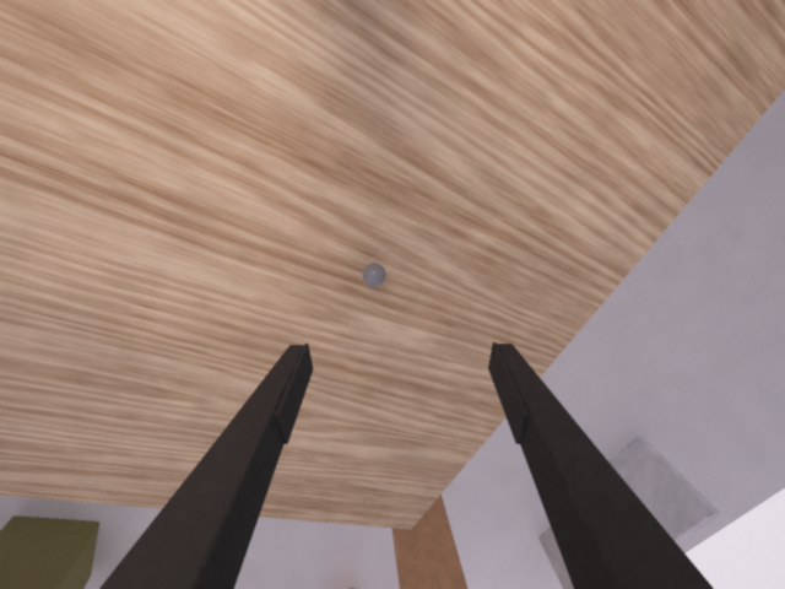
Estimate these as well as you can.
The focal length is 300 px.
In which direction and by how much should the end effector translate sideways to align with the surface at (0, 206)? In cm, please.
left 34.9

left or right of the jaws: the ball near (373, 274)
left

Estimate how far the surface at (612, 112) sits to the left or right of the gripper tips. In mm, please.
right 217

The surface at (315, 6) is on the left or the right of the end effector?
left

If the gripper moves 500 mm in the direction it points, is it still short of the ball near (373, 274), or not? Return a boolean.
false

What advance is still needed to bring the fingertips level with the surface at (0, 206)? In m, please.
0.175

